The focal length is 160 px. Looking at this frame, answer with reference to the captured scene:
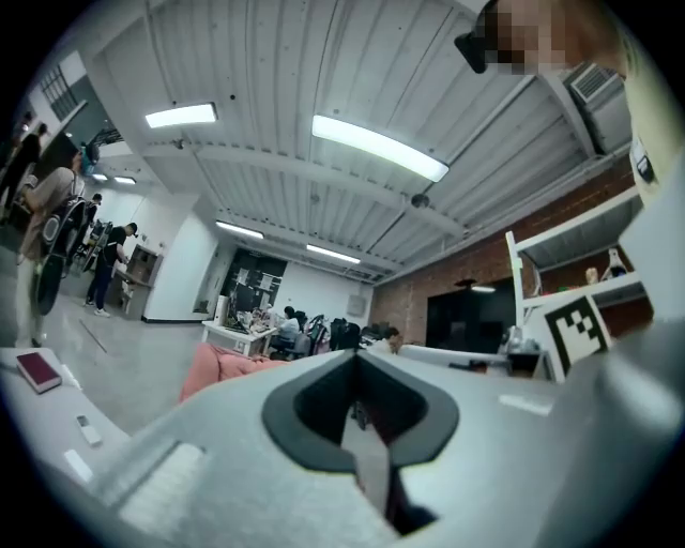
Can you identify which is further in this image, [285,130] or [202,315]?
[202,315]

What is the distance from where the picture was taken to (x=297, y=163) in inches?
68.94

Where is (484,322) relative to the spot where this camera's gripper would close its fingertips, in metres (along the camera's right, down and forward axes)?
(1.422, 0.486, 1.251)

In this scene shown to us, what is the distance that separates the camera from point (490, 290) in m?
1.411

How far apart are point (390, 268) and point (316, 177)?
285.2 cm

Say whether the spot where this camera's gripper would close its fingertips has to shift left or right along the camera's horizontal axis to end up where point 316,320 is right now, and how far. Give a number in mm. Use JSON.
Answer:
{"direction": "left", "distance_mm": 432}

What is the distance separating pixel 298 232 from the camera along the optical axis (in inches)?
142.27

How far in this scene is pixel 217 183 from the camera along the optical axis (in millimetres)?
2284

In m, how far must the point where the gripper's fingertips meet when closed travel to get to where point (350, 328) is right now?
2.330

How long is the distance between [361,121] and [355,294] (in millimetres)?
3860

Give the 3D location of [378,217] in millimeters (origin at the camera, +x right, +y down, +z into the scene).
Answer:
(517, -922, 2665)

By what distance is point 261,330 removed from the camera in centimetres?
193.4

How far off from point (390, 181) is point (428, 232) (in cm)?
130.8

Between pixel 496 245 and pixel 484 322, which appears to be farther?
pixel 496 245

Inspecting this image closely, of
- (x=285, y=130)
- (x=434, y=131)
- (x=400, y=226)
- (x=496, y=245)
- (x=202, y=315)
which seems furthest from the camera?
(x=202, y=315)

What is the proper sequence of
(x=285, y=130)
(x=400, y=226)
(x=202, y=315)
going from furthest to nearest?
(x=202, y=315) → (x=400, y=226) → (x=285, y=130)

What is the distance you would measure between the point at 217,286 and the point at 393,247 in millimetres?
4683

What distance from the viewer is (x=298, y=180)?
7.061 ft

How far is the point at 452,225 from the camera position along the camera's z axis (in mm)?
2167

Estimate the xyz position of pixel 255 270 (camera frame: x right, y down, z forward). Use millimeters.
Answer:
(-2558, -34, 4092)

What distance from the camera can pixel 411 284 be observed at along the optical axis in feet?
11.014

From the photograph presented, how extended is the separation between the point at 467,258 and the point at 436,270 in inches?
26.51

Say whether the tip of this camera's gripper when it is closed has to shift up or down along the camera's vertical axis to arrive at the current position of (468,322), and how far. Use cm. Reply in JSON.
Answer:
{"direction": "down", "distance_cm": 52.9}

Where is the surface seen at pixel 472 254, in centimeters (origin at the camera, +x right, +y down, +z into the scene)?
(187.2, -26.1, 207.8)

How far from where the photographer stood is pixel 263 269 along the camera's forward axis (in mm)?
4148

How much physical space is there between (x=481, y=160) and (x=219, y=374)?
2766mm
